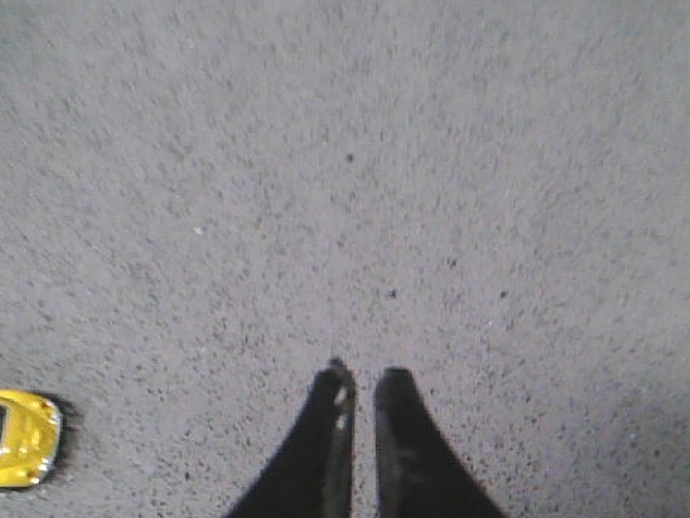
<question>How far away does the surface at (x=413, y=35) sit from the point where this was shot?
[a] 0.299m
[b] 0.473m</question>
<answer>[b] 0.473m</answer>
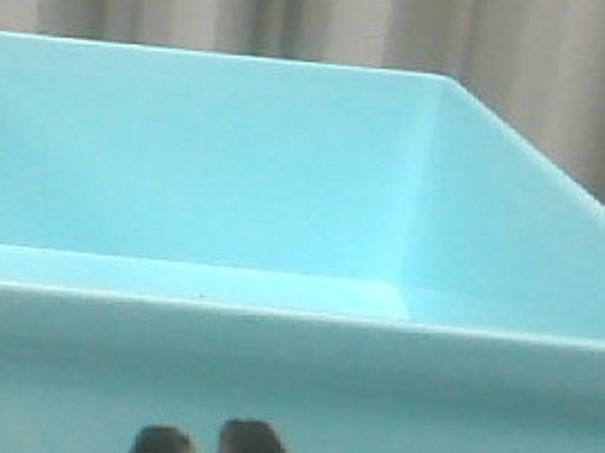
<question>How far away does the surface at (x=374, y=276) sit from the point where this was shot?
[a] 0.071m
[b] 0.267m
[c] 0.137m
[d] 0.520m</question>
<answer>[d] 0.520m</answer>
